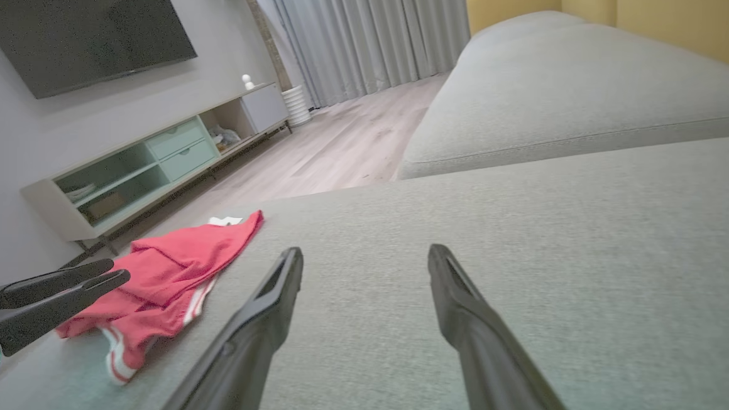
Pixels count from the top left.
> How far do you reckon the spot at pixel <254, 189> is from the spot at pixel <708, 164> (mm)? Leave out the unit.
1910
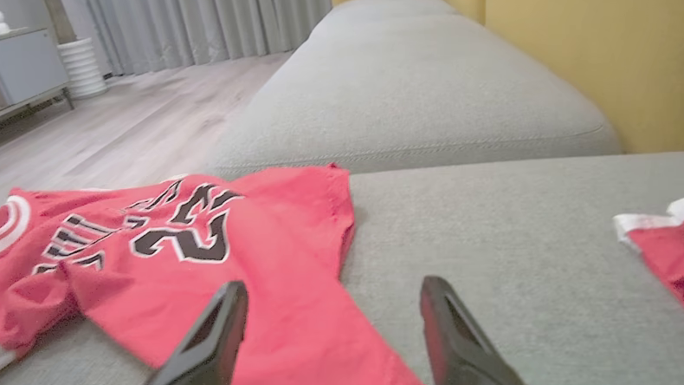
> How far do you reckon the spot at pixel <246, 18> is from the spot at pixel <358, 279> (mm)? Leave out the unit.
3649
